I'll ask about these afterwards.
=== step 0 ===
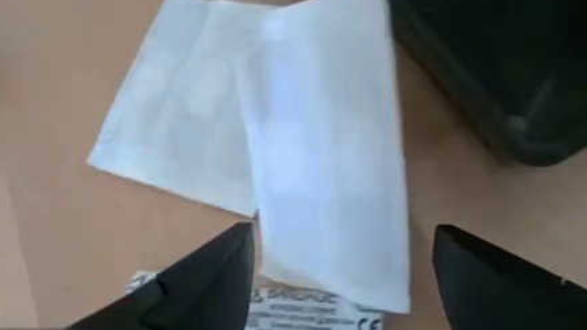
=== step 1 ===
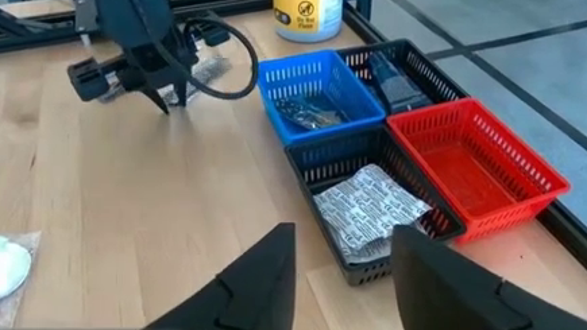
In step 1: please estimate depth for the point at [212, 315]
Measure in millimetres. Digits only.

62

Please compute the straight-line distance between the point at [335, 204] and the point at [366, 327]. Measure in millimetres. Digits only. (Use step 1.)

121

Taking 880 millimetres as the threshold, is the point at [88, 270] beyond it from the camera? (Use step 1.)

no

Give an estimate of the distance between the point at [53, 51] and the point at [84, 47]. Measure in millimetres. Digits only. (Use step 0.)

19

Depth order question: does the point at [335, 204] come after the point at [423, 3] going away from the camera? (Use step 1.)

no

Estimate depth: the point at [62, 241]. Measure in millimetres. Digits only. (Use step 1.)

421

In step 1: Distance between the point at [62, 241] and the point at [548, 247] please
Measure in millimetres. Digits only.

462

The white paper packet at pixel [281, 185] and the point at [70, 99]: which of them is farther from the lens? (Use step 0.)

point at [70, 99]

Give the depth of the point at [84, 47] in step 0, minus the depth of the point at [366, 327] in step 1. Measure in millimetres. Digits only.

-133

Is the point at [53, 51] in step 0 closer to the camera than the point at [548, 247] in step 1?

yes

